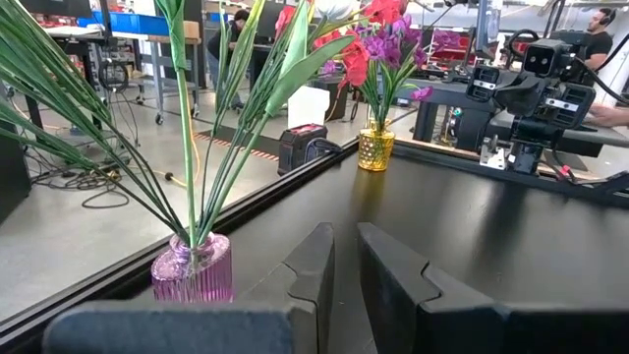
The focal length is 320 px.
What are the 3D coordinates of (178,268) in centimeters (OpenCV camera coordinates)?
(-10.2, 6.5, 23.3)

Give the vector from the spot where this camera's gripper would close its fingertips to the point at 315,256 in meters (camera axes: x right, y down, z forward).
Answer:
(-0.010, -0.001, -0.032)

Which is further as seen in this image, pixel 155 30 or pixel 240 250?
pixel 155 30

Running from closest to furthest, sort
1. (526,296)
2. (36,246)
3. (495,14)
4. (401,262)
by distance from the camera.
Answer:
(401,262), (526,296), (495,14), (36,246)

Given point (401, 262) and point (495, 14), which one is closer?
point (401, 262)

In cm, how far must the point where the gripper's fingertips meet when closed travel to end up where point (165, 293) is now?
17.8

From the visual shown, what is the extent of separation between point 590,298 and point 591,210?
0.291 m

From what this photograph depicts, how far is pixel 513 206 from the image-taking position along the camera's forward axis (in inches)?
21.72

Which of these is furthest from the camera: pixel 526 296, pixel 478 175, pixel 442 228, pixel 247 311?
pixel 478 175

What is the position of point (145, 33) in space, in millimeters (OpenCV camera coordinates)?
(-1882, -1602, 3461)

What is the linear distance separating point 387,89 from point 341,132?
130.83 inches

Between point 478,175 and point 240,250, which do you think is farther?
point 478,175

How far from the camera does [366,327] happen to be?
283mm

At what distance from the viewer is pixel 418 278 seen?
0.066 m

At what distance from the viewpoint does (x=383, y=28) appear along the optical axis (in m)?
0.509

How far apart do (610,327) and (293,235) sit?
385mm

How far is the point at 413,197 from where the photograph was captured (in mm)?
553

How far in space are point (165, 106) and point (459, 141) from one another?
4292mm

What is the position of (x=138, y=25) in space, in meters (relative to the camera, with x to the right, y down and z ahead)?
(-1.936, -1.672, 3.401)

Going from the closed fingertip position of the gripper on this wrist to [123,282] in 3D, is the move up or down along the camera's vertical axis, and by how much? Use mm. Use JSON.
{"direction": "down", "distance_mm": 77}

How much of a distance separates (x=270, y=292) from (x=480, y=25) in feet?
3.898

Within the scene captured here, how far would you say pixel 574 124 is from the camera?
472mm

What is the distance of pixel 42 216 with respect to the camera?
6.010ft

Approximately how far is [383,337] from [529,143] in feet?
2.318

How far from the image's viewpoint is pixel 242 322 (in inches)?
1.37

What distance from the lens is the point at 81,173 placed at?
2.364 meters

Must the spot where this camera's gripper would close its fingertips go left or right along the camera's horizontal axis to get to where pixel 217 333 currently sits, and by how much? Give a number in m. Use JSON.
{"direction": "left", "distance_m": 0.021}
